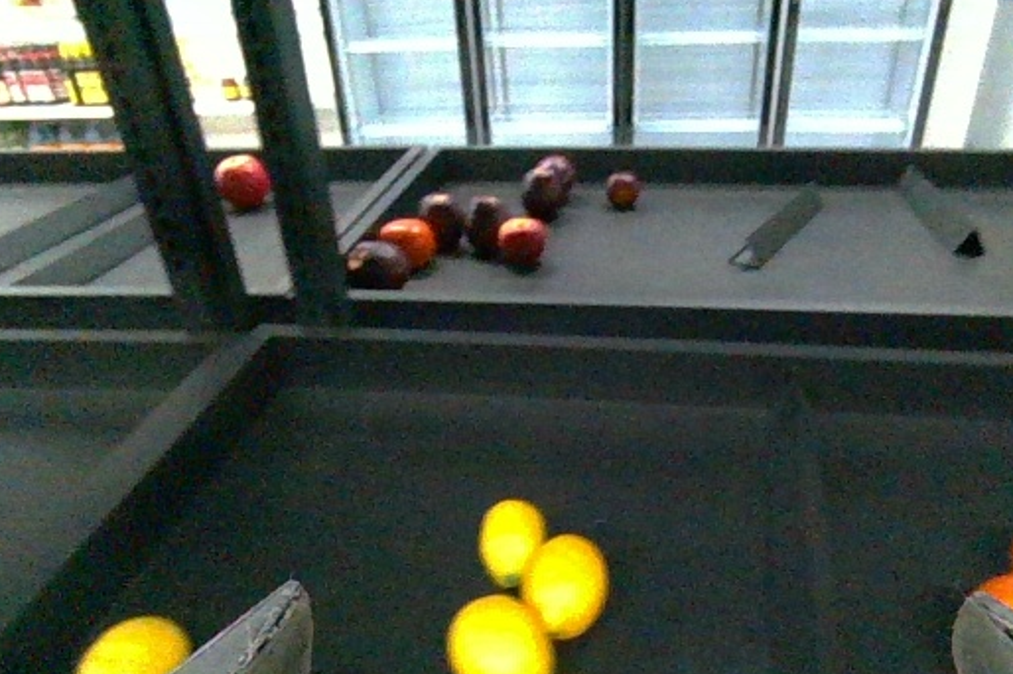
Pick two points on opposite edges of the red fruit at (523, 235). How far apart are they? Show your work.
Physical size: about 7.7 cm
Edge pixels: (523, 217), (523, 267)
Size in pixels = 267 - 217 = 50 px
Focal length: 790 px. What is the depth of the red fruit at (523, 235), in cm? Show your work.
Distance = focal length * physical size / size in pixels = 790 * 7.7 / 50 = 121.7 cm
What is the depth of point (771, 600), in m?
0.64
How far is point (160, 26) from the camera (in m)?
0.78
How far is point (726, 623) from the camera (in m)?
0.63
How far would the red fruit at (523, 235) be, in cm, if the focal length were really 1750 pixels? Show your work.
Distance = focal length * physical size / size in pixels = 1750 * 7.7 / 50 = 269.5 cm
